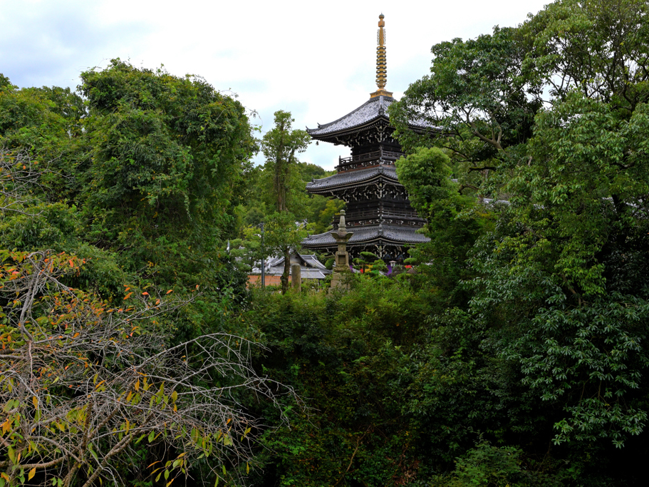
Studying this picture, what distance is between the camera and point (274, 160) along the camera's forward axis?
21.4 meters

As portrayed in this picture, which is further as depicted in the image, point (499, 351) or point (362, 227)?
point (362, 227)

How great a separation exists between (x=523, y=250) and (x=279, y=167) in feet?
43.9

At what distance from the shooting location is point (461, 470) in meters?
9.10

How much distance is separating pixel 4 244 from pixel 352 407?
689 cm

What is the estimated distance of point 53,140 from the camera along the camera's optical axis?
10.5 metres

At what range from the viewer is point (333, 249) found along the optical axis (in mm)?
25080

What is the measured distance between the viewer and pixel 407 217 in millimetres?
23142

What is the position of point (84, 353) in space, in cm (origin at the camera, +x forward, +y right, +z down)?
(540, -240, 110)

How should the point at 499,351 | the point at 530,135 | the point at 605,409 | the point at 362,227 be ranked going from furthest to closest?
the point at 362,227, the point at 530,135, the point at 499,351, the point at 605,409

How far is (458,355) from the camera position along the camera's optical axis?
1043cm

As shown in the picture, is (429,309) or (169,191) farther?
(429,309)

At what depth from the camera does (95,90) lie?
10659 mm

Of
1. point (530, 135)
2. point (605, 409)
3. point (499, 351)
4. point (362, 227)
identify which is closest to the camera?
point (605, 409)

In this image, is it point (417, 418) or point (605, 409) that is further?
point (417, 418)

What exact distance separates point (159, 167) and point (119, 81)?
232cm

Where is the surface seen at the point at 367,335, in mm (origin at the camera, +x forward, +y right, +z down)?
(12247, 982, 2078)

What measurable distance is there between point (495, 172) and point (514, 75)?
2.11 metres

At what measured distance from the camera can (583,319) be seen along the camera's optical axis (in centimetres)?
817

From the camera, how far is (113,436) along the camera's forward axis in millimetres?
5740

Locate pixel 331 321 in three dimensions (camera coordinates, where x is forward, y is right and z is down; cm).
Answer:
(1199, 16, 172)

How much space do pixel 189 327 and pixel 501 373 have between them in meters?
5.46

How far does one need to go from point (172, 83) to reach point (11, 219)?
458cm
